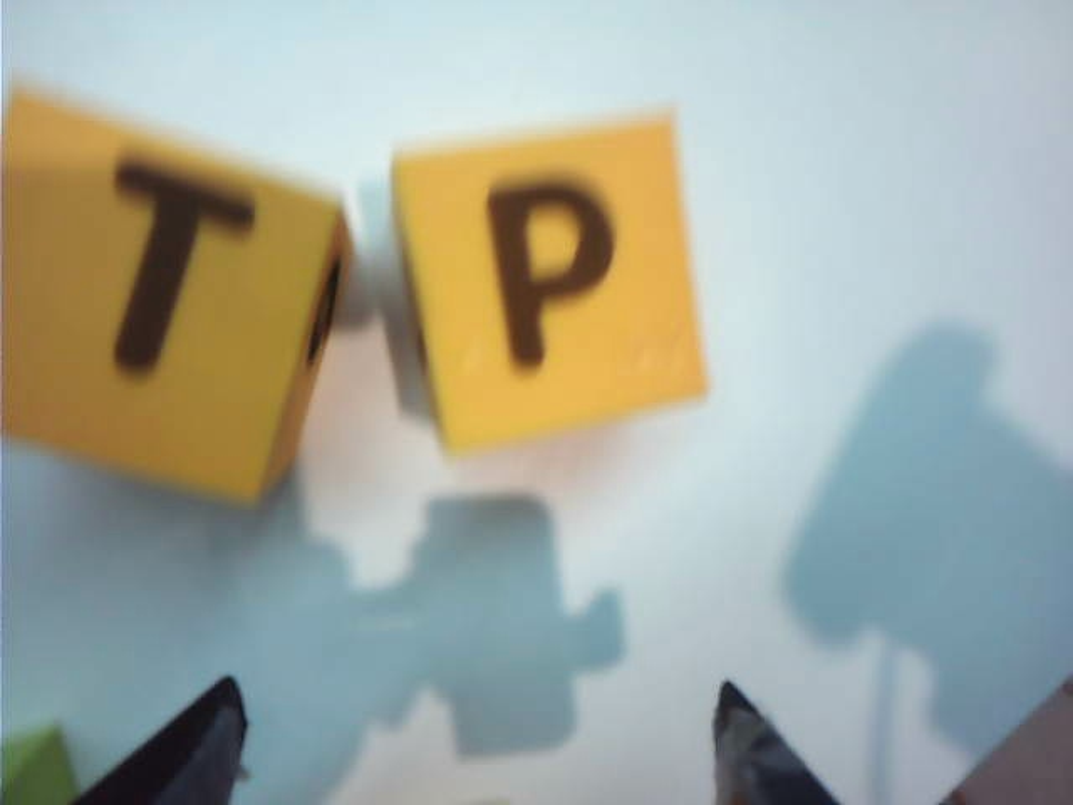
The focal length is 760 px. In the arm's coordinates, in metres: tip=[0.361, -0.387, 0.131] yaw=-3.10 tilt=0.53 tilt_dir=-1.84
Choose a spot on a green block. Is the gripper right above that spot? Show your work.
Green block: at (39, 779)
Where the gripper would land: (446, 559)
Error right in the picture ≈ -0.084 m
Error up in the picture ≈ -0.043 m
Picture right, in the arm's axes = (cos(yaw), sin(yaw)) = (cos(-3.10), sin(-3.10)) = (-0.999, -0.042)
Picture up, in the arm's axes = (-sin(yaw), cos(yaw)) = (0.042, -0.999)
Move = error right × picture right + error up × picture up = -0.084 × (-0.999, -0.042) + (-0.043) × (0.042, -0.999) = (0.082, 0.046) m
Goal = tip + move = (0.361, -0.387) + (0.082, 0.046) = (0.443, -0.341) m
Distance to move = √(0.082² + 0.046²) = 0.094 m
Lined up (within 0.02 m)? 0.094 ≥ 0.02, so no
